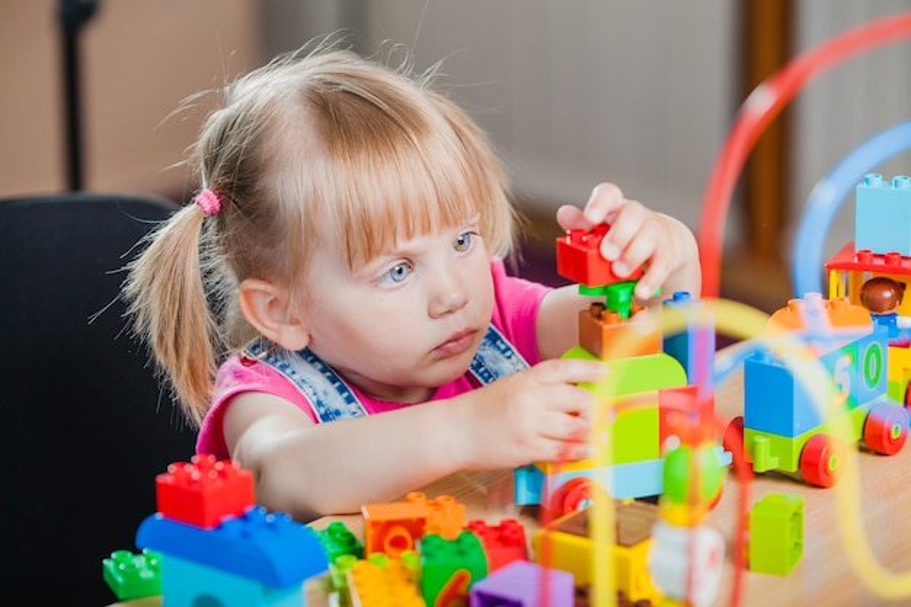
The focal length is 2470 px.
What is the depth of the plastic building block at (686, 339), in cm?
120.5
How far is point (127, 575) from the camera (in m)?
1.133
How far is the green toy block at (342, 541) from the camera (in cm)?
116.4
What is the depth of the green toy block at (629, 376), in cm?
117.8
